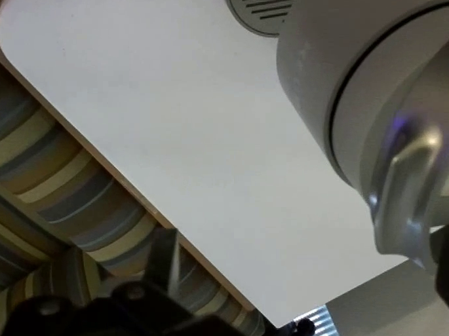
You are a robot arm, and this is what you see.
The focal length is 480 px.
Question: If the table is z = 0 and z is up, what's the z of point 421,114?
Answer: 34.1 centimeters

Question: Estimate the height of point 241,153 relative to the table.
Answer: 0.0 centimeters

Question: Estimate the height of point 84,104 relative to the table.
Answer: 0.0 centimeters

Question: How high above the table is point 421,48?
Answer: 31.3 centimeters

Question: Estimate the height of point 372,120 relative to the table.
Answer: 32.1 centimeters

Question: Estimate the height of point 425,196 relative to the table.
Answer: 36.1 centimeters

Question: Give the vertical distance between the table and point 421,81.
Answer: 32.8 centimeters

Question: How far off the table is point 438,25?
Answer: 30.8 centimeters

